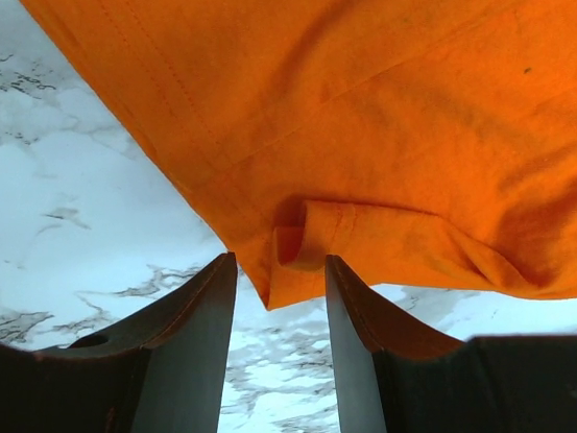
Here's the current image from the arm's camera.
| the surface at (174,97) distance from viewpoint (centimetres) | 14 |
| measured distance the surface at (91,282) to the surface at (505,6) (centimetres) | 20 |
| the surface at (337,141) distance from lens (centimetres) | 15 |
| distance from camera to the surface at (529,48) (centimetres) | 13 |
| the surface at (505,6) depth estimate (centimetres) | 13 |
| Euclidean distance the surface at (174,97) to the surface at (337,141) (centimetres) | 6 |
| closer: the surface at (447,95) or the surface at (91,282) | surface at (447,95) |
